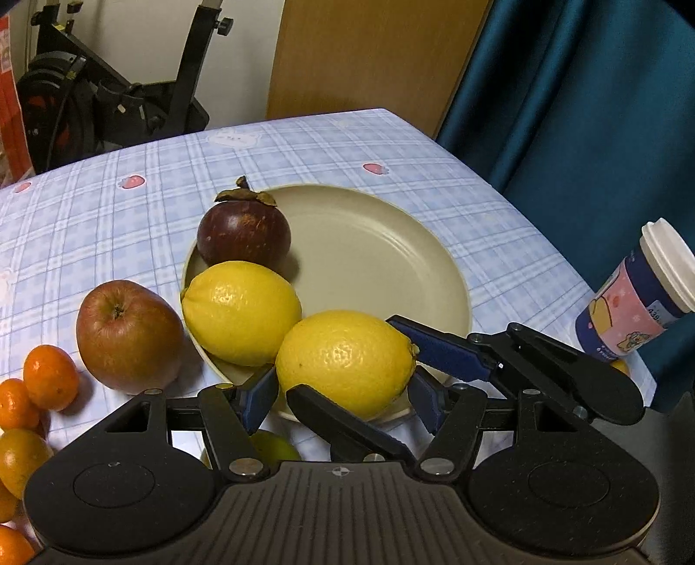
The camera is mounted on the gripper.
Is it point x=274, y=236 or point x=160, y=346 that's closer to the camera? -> point x=160, y=346
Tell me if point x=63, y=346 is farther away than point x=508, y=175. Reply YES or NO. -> NO
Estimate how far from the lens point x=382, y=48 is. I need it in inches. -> approximately 16.0 inches
